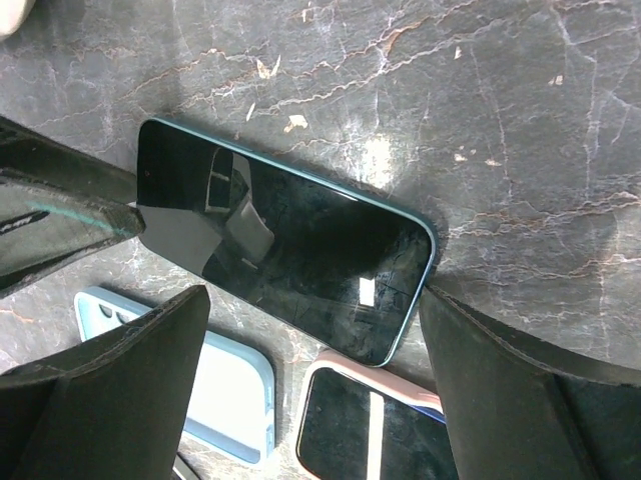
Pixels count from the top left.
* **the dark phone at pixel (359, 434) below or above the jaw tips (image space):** below
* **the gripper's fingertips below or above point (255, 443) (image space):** above
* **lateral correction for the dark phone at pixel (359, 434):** right
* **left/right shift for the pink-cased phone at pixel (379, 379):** right 0.03m
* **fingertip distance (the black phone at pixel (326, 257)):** 0.02m
